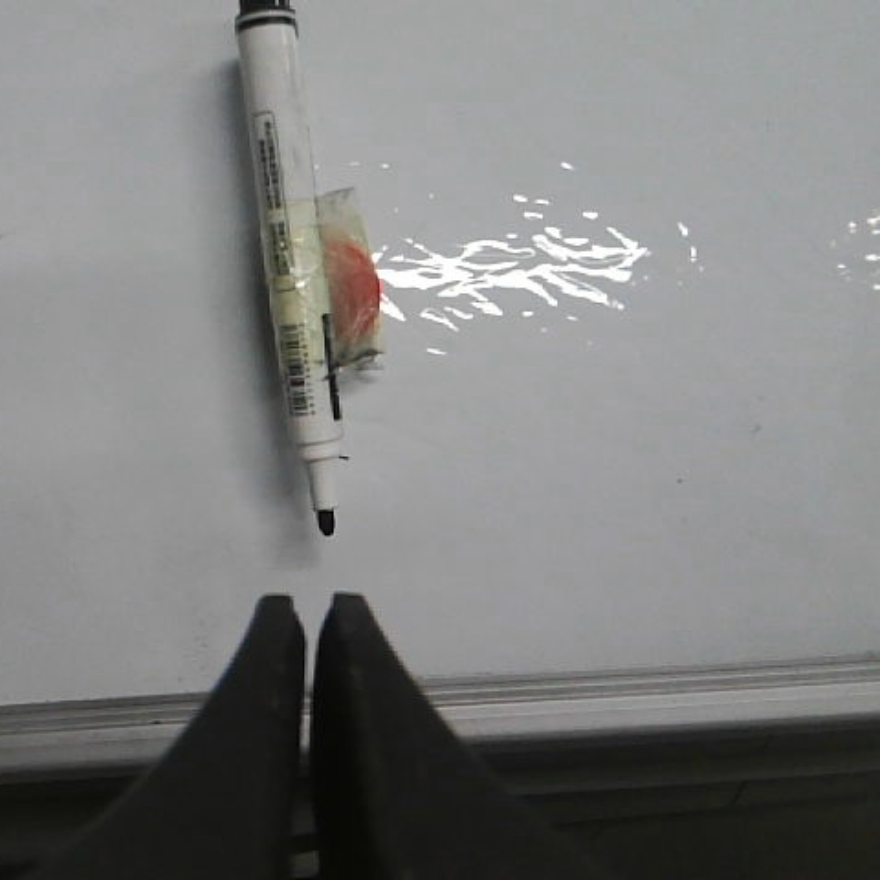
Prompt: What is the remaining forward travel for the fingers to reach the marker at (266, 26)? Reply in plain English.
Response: The marker at (266, 26) lies ahead of the gripper tips, along the gripper axis, by 135 millimetres.

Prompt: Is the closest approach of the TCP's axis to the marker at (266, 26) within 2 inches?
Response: No

